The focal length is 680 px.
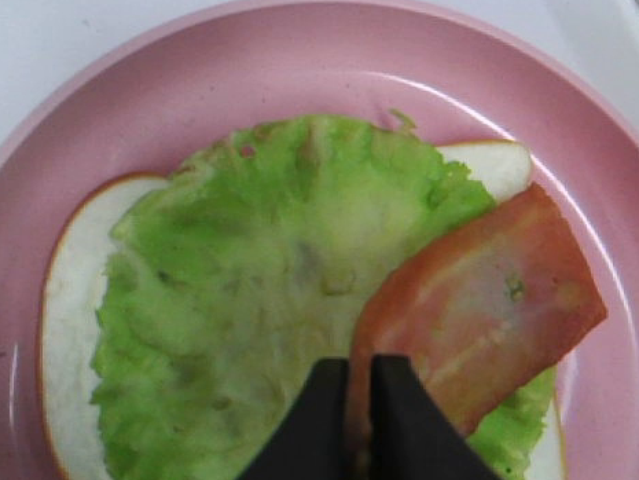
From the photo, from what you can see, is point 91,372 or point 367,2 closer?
point 91,372

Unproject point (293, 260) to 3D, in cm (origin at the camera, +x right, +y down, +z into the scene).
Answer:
(-0.7, 0.5, 17.1)

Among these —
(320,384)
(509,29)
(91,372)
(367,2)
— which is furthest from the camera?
(509,29)

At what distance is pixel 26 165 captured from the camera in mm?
167

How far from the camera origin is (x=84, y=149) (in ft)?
0.582

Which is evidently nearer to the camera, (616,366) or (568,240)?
(568,240)

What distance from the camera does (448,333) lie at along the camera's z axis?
15.9 cm

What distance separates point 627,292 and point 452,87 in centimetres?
8.2

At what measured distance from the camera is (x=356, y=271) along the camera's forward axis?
17.2 centimetres

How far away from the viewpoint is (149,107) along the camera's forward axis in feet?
0.605

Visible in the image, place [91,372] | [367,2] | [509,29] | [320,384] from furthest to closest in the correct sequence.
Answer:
[509,29], [367,2], [91,372], [320,384]

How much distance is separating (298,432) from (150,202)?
0.090 metres

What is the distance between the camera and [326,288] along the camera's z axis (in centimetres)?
17.0

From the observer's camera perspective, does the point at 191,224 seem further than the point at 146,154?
No

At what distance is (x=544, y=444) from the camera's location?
0.589 feet

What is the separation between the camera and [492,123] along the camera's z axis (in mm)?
204

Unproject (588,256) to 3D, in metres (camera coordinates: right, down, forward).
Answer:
(0.083, 0.005, 0.205)

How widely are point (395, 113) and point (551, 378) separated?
8.3 centimetres

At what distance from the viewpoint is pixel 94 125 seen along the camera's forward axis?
0.579ft

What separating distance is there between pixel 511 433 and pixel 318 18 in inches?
4.79

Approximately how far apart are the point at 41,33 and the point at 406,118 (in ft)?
0.356

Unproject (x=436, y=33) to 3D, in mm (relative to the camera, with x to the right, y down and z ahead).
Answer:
(33, -59, 191)

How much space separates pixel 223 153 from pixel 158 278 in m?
0.034
